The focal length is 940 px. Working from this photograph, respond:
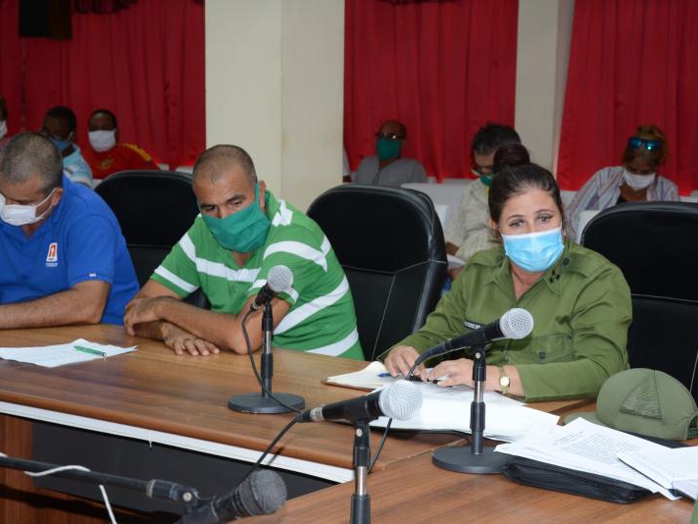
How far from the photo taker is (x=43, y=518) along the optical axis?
234cm

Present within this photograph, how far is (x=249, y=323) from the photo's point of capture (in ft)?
7.94

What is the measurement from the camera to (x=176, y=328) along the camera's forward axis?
2.55m

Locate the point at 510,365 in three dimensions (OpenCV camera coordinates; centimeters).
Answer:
(35, 23, 205)

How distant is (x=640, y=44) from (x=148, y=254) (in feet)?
14.2

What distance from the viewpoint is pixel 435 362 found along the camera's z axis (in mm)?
2537

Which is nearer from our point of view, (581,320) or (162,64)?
(581,320)

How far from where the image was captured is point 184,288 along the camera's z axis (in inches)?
112

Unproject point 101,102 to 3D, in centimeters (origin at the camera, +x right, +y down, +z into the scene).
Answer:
(-235, -151, 888)

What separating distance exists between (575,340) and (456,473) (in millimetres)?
712

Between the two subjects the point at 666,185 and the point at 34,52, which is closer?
the point at 666,185

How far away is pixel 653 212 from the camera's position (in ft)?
7.60

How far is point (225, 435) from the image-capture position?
1.73 meters

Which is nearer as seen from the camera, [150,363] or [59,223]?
[150,363]

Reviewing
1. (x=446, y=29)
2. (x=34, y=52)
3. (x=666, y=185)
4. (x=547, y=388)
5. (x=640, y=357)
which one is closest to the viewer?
(x=547, y=388)

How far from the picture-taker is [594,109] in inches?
257

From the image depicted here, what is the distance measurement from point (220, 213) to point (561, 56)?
4556 mm

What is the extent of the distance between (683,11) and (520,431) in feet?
16.9

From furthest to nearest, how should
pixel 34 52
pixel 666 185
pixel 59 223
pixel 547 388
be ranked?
pixel 34 52, pixel 666 185, pixel 59 223, pixel 547 388

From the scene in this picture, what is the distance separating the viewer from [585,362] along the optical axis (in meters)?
2.05

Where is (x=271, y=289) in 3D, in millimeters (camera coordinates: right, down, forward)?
(-144, 52, 1725)

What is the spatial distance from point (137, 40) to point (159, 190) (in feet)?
19.0

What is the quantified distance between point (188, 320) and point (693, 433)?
1329 mm
